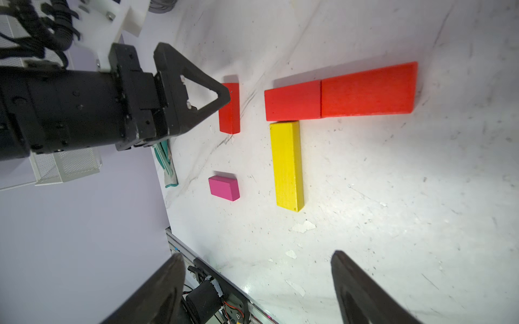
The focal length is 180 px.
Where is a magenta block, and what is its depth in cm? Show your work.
Pixel: (224, 186)
Edge pixels: (222, 197), (226, 177)
Apparent size = √((226 - 222)² + (197 - 177)²) = 20 px
True size ≈ 3.2 cm
Distance = focal length × true size / apparent size = 180 × 3.2 / 20 = 28.8 cm
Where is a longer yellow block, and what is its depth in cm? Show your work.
Pixel: (285, 139)
Edge pixels: (284, 122), (290, 209)
Apparent size = √((290 - 284)² + (209 - 122)²) = 87 px
True size ≈ 8.9 cm
Distance = focal length × true size / apparent size = 180 × 8.9 / 87 = 18.4 cm
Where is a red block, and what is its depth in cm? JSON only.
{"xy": [292, 103], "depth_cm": 16.9}
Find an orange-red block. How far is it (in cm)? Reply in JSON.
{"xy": [229, 112], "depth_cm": 23.5}
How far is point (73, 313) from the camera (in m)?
0.508
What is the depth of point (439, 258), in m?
0.132
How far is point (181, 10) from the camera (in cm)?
28.1
